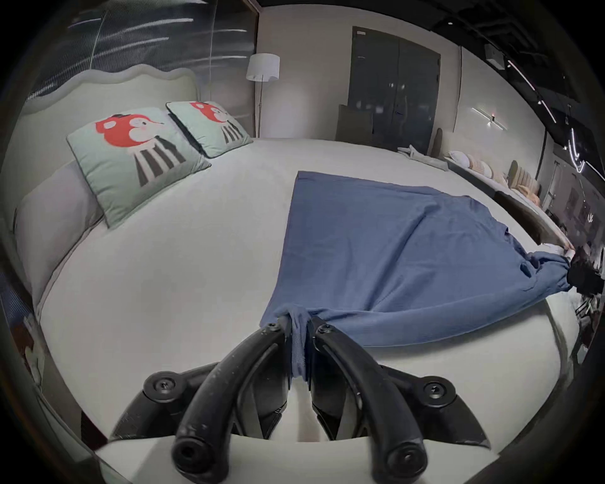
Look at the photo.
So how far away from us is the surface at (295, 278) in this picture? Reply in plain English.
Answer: The distance from the camera to the surface at (295, 278) is 20.1 cm.
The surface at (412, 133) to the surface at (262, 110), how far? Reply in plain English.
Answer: Measured point to point, the surface at (412, 133) and the surface at (262, 110) are 234.8 cm apart.
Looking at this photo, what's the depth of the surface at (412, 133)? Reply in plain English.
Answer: The camera sees the surface at (412, 133) at a depth of 216.7 cm.
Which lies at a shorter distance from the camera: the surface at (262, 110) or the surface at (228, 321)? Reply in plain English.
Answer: Between the surface at (262, 110) and the surface at (228, 321), the one more in the foreground is the surface at (228, 321).
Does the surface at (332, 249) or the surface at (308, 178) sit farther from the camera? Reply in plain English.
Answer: Given the surface at (332, 249) and the surface at (308, 178), the farther one from the lens is the surface at (308, 178).
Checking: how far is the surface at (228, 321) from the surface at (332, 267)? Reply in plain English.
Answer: The surface at (228, 321) and the surface at (332, 267) sit about 13.2 cm from each other.
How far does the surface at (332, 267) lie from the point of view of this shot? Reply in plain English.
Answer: From the lens, the surface at (332, 267) is about 21.3 cm away.
